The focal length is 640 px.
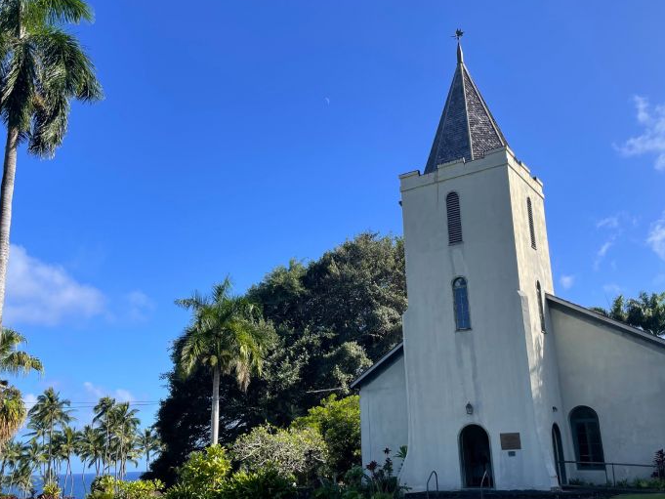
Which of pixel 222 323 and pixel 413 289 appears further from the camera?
pixel 222 323

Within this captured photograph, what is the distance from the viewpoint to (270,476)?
2254 centimetres

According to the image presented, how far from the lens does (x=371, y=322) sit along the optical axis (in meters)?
40.2

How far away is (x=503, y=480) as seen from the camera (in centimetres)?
2026

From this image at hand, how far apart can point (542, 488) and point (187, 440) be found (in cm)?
2494

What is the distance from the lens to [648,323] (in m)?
41.2

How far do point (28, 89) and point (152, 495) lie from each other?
16.8 m

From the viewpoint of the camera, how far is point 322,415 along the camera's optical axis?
30.9 meters

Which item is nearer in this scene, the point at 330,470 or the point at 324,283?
the point at 330,470

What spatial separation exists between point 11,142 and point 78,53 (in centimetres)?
281

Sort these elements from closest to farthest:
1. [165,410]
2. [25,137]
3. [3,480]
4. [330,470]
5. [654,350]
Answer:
1. [25,137]
2. [654,350]
3. [330,470]
4. [165,410]
5. [3,480]

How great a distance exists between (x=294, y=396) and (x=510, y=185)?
2079cm

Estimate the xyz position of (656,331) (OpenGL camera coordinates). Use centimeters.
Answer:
(2095, -531, -4130)

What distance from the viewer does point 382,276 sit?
141 feet

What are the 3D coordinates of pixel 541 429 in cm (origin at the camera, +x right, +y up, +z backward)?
(670, -576, -2042)

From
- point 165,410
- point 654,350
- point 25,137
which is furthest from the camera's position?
point 165,410

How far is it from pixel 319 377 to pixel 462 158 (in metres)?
18.7

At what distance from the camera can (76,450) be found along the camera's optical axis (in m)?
75.8

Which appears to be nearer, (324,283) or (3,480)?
(324,283)

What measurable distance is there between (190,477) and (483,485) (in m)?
11.4

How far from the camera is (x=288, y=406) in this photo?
37.8 m

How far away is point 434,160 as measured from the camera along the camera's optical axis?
2529 centimetres

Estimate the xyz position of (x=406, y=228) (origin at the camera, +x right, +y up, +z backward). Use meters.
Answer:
(2.84, 0.78, -24.53)
